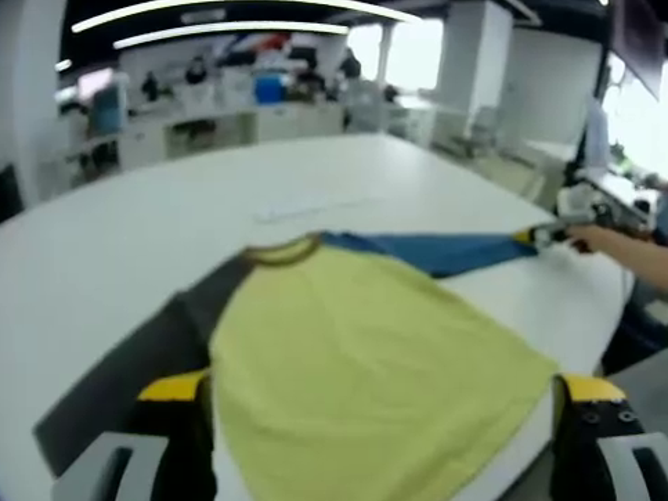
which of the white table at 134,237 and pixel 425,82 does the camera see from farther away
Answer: pixel 425,82
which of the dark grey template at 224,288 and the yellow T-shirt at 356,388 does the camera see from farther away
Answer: the dark grey template
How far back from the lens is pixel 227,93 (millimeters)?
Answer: 2095 millimeters
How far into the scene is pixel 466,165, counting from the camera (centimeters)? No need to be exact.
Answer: 328 centimeters
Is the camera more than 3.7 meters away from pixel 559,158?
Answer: no
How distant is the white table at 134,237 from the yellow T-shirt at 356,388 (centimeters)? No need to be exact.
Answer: 53 centimeters
